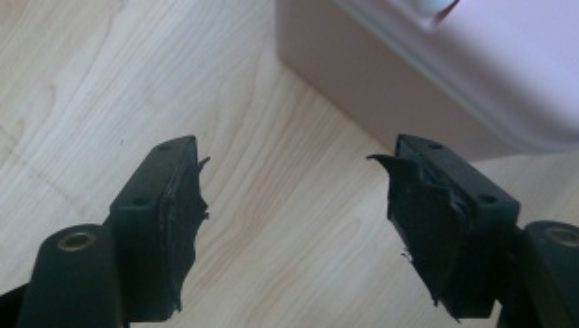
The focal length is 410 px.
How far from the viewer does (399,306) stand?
27.8cm

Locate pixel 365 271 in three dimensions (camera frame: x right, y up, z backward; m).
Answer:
(0.052, -0.074, -0.278)

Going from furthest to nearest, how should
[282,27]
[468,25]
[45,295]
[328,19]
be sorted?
1. [282,27]
2. [328,19]
3. [468,25]
4. [45,295]

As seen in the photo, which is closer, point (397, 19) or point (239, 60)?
point (397, 19)

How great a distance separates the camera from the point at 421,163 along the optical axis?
101 millimetres

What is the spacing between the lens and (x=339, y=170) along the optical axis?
28.3cm

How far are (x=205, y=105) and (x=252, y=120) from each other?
34 millimetres

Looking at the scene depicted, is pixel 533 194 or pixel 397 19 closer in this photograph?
pixel 397 19

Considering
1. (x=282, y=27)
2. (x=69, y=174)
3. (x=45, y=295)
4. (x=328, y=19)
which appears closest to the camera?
(x=45, y=295)

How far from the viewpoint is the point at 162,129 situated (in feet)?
0.917

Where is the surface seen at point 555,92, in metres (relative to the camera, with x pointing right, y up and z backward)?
(0.097, 0.026, -0.152)

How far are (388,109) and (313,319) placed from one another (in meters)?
0.150

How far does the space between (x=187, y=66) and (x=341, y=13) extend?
15.0 centimetres

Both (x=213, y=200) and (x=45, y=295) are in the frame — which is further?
(x=213, y=200)

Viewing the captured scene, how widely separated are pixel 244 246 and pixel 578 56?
20.6 centimetres

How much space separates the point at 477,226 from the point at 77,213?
0.874ft

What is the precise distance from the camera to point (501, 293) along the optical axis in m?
0.080

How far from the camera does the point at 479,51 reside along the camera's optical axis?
15.2 centimetres

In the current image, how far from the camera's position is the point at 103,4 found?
0.287 metres

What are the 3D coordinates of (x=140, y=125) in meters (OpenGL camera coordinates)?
(-0.104, 0.027, -0.279)

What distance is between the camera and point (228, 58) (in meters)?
0.287

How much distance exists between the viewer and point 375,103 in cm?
22.7

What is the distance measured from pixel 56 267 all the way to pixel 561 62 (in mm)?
172
